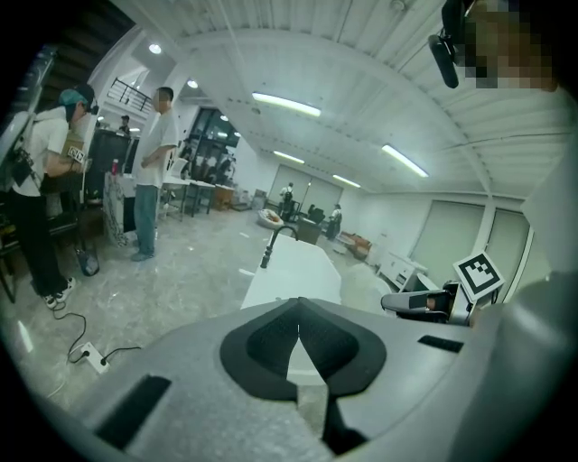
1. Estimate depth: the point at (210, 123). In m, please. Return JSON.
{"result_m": 5.60}
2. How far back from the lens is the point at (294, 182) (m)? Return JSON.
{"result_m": 5.53}
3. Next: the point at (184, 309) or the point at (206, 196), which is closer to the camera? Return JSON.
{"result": "point at (184, 309)"}
